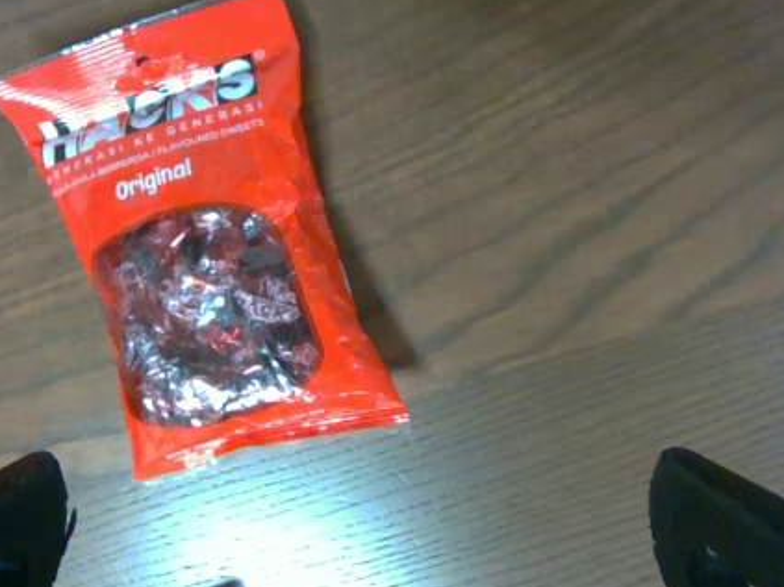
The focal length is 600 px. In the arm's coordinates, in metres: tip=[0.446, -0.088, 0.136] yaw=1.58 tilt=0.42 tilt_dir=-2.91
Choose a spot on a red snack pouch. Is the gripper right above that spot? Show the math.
Red snack pouch: pixel (154, 115)
Where the gripper would land: (382, 369)
Offset right in the picture ≈ -0.084 m
Offset up in the picture ≈ 0.092 m
Picture right, in the arm's axes = (cos(yaw), sin(yaw)) = (cos(1.58), sin(1.58)) = (-0.009, 1.000)
Picture up, in the arm's axes = (-sin(yaw), cos(yaw)) = (-1.000, -0.009)
Move = offset right * picture right + offset up * picture up = -0.084 * (-0.009, 1.000) + 0.092 * (-1.000, -0.009) = (-0.091, -0.085) m
Goal = tip + move = (0.446, -0.088) + (-0.091, -0.085) = (0.355, -0.173) m
Distance to move = sqrt((-0.091)^2 + (-0.085)^2) = 0.125 m
Lined up (within 0.02 m)? 0.125 >= 0.02, so no
